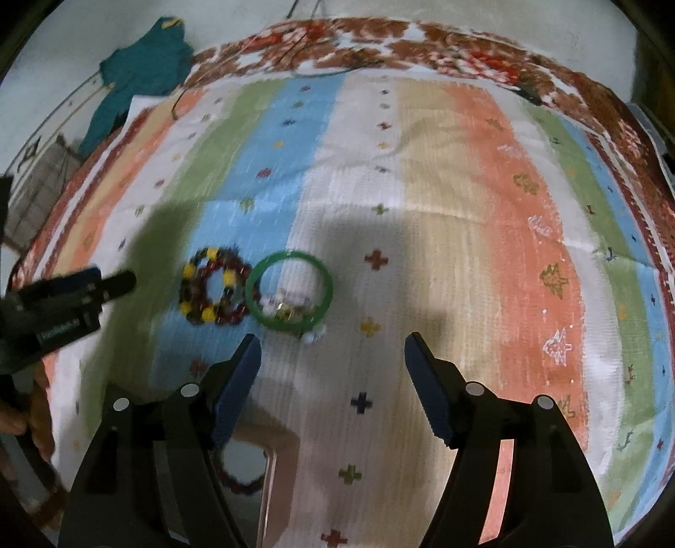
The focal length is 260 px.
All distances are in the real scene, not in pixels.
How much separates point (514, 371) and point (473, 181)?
0.682 ft

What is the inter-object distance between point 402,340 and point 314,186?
18.0cm

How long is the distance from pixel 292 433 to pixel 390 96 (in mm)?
484

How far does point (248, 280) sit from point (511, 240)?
258mm

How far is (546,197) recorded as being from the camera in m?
0.244

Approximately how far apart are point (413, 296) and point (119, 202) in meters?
0.467

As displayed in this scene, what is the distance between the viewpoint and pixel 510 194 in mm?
245

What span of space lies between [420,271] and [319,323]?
95 mm

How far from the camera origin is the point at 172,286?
9.10 inches

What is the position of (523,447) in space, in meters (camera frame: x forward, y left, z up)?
(0.051, -0.057, -0.053)

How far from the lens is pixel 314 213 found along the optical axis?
250 millimetres

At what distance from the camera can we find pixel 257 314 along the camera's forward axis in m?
0.202

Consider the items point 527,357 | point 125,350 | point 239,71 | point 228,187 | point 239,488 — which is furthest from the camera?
point 239,71

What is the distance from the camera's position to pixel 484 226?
0.228 meters

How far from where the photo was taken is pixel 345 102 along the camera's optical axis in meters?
0.355

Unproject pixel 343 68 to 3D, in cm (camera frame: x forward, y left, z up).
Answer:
(44.1, -1.3, 46.0)

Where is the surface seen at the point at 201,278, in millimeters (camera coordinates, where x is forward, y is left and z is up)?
(233, 134, -2)

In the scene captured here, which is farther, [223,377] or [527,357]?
[527,357]

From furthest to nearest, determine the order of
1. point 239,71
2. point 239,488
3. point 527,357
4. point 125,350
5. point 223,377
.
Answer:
1. point 239,71
2. point 125,350
3. point 527,357
4. point 239,488
5. point 223,377

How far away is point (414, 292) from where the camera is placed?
20.5 cm

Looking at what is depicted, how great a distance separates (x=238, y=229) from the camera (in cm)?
25.6

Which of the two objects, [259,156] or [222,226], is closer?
[222,226]

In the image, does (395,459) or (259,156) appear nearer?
(395,459)
